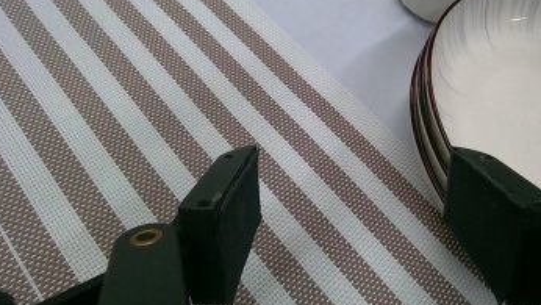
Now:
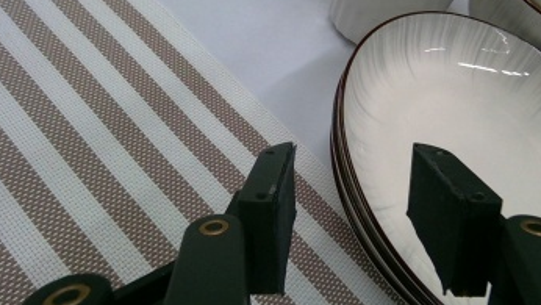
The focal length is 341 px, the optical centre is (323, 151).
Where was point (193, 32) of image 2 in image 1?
[266, 13]
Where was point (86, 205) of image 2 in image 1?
[180, 175]
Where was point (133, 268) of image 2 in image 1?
hidden
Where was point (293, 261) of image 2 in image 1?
[377, 234]
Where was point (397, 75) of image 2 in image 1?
[477, 47]
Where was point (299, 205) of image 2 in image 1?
[379, 179]
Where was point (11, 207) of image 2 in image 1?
[118, 175]
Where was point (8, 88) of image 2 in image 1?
[109, 69]
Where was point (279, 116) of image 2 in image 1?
[354, 92]
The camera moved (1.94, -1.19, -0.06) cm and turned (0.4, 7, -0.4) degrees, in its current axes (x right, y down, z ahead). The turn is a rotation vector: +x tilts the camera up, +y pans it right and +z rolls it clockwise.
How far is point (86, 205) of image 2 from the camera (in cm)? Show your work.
In image 1: (180, 175)
Lens distortion: small
Without the rotation = (180, 175) rotated by (-0.4, -7, 0.4) degrees = (128, 178)
Disparity in x = 128 - 86 = 42 px
Pixels from centre = 128 - 323 = -195 px
Depth = (focal length × move right - pixels from centre × move ahead) / disparity = (341 × 1.94 - (-195) × (-0.06)) / 42 = (661.54 - 11.7) / 42 = 649.84 / 42 = 15.5 cm
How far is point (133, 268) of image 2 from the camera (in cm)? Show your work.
In image 1: hidden, so can't triangulate
Depth by eye ≈ 14.0 cm
